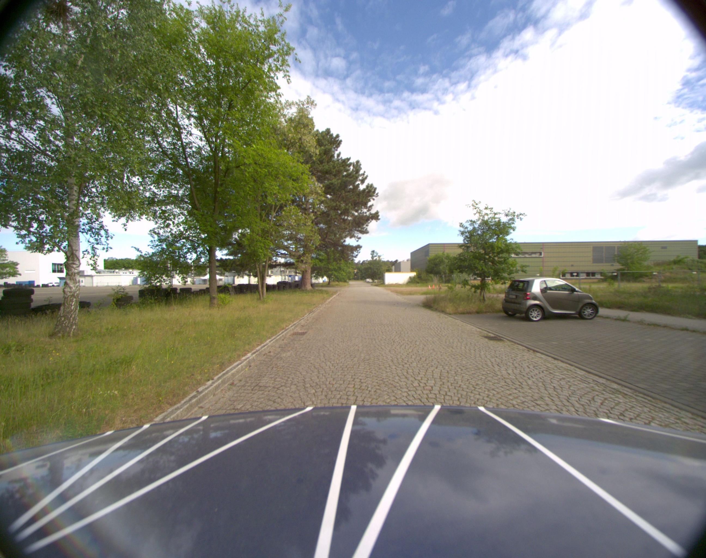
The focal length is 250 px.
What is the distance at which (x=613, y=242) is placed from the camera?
62938 millimetres

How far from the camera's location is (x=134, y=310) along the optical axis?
10222mm

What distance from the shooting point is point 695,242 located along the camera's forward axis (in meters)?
62.6

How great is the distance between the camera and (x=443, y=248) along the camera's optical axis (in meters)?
63.5

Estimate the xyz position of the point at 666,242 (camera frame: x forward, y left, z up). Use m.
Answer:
(62.75, -78.92, 9.83)

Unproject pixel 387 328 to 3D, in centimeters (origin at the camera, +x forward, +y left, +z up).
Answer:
(843, -114, -158)

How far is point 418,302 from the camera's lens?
1737 cm

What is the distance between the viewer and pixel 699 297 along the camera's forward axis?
406 inches

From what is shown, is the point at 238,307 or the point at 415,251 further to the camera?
the point at 415,251

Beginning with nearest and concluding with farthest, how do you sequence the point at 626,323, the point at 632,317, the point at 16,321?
the point at 16,321 < the point at 626,323 < the point at 632,317

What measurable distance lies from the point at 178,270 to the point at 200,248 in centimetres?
415

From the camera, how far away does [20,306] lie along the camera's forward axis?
7.78 meters

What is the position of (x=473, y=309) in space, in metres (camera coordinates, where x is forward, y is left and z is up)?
(11.34, -5.45, -1.24)

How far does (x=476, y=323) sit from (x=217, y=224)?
10.8m

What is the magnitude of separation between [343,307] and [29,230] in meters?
11.5

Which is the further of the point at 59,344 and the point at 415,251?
the point at 415,251

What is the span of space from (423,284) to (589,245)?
51440 millimetres

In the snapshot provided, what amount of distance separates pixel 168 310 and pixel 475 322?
13218mm

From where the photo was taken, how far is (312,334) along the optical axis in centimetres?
795

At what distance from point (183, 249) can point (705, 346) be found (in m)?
15.4

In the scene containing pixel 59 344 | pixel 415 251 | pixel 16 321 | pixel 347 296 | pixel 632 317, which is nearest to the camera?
pixel 59 344

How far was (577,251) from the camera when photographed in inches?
2484
